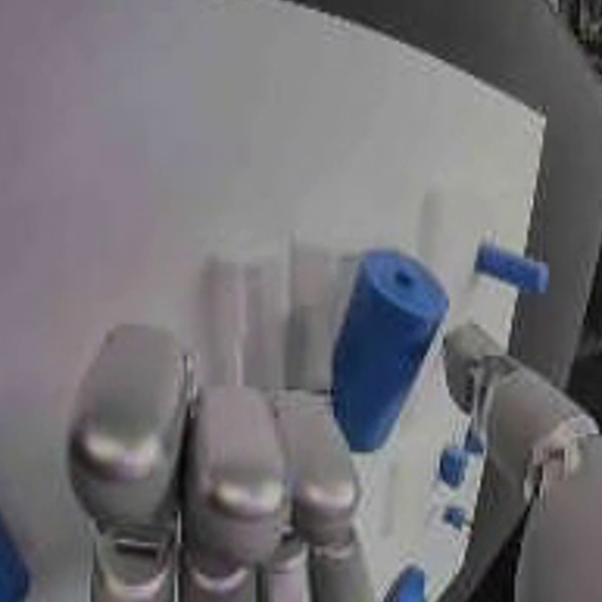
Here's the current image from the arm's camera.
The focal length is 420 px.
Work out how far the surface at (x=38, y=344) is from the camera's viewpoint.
10.3 centimetres.
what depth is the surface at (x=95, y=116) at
10.2 centimetres.
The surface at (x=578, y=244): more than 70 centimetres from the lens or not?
No.
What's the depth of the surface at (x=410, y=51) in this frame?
17.0 centimetres.
